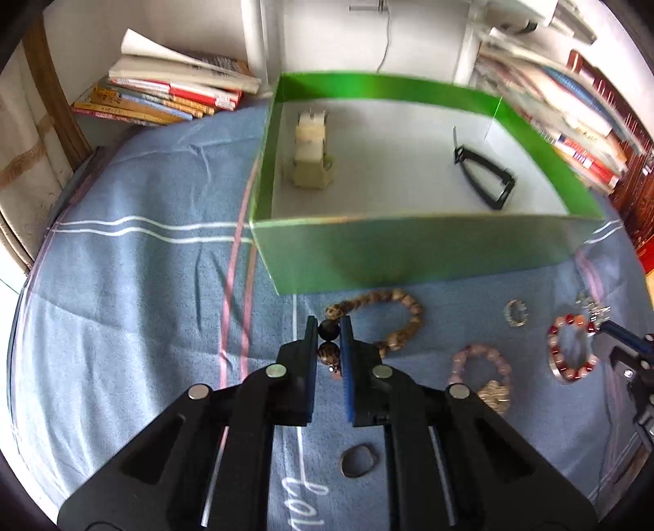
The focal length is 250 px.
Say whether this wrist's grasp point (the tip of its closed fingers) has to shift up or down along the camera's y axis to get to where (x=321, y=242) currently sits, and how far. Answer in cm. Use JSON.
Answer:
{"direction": "up", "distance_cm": 4.2}

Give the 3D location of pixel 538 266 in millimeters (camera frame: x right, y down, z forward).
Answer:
(192, 7, 168)

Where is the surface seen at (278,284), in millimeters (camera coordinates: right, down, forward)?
(-28, 15, 144)

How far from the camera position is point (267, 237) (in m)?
0.10

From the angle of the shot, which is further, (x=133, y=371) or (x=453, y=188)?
(x=453, y=188)

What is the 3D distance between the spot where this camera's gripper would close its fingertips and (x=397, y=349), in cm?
4.9

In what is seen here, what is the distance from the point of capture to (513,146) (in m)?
0.22

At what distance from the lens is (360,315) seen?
15.4 centimetres

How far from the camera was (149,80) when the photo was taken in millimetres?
209

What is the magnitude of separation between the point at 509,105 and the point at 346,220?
0.30 m

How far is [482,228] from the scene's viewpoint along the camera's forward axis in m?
0.11

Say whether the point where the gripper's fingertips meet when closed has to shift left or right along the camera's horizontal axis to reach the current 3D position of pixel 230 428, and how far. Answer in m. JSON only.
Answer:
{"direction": "left", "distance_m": 0.025}

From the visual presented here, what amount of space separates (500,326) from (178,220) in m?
0.27

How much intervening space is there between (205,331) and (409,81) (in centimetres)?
29.7

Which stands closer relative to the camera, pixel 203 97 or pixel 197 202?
pixel 197 202

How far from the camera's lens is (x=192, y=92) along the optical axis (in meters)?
0.25

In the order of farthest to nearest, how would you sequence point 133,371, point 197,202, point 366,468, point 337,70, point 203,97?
point 337,70 → point 203,97 → point 197,202 → point 133,371 → point 366,468

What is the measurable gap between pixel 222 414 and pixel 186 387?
87mm

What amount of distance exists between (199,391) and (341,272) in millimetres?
94

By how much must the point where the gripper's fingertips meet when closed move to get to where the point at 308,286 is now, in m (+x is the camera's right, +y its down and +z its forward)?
(-0.011, -0.018, 0.020)

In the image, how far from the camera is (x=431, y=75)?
363 mm

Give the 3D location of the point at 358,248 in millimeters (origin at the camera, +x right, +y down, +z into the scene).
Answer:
(15, -5, 118)

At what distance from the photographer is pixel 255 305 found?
157mm

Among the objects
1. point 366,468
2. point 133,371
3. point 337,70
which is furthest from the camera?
point 337,70

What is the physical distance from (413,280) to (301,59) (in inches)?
17.04

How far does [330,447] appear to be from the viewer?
0.11m

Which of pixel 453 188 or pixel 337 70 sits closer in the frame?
pixel 453 188
